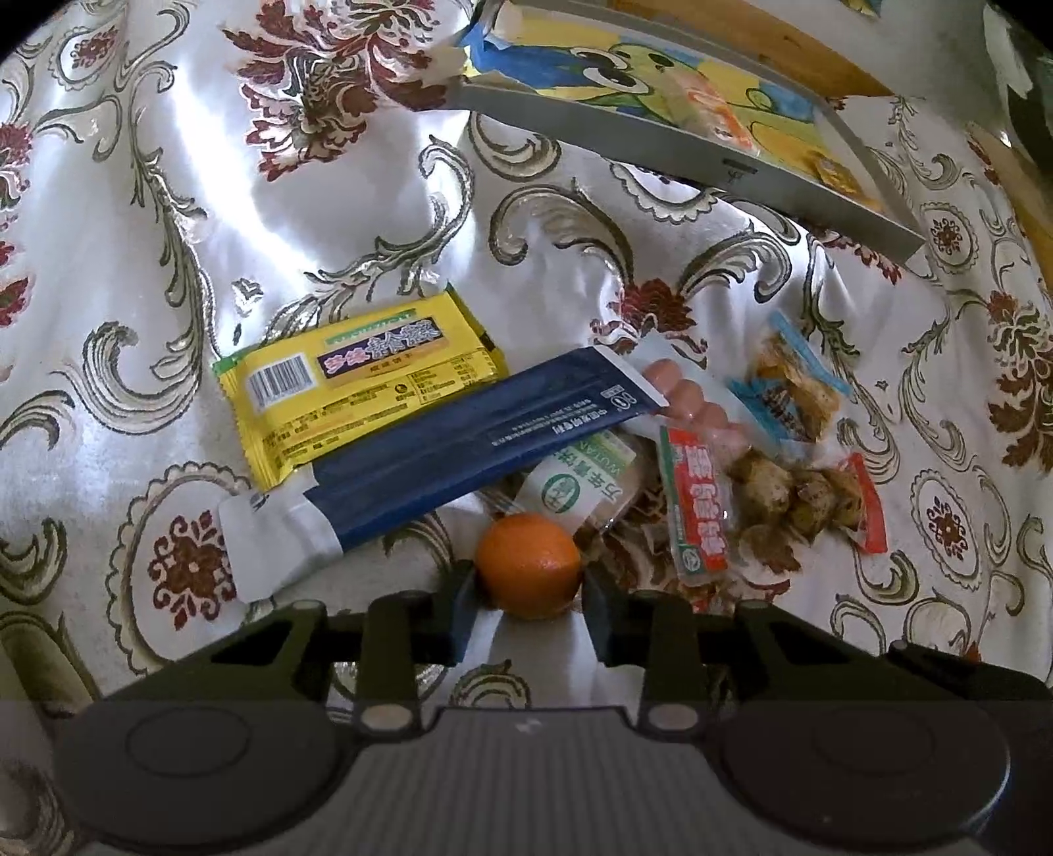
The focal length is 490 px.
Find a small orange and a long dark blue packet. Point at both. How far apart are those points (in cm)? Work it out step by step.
Small orange: pixel (528, 564), depth ≈ 13.9 cm
Long dark blue packet: pixel (461, 447), depth ≈ 16.7 cm
Gap in the image plane ≈ 4.2 cm
Depth gap = 16.7 − 13.9 = 2.8 cm
Straight-line distance = √(gap in the image plane² + depth gap²) = √(4.2² + 2.8²) = 5.0 cm
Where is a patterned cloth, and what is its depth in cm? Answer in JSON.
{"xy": [264, 197], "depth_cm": 17.5}
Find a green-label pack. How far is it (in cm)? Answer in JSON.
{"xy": [580, 484], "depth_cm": 17.5}
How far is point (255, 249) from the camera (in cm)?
16.6
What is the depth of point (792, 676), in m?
0.064
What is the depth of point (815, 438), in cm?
23.7
